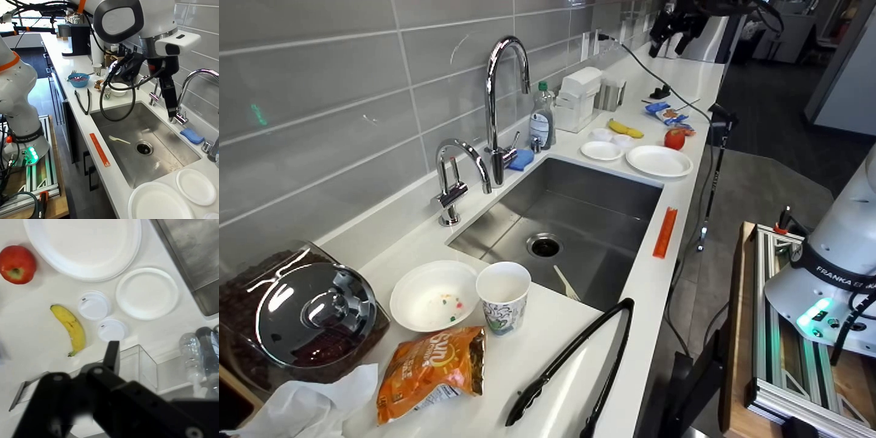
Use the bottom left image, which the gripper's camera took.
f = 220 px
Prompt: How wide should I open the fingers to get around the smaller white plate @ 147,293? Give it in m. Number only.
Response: 0.15

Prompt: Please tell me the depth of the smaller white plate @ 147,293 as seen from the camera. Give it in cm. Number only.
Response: 54

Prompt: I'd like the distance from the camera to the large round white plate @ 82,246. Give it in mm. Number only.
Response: 464

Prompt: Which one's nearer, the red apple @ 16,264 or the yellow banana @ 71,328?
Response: red apple

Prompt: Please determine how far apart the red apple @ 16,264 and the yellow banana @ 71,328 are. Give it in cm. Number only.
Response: 21

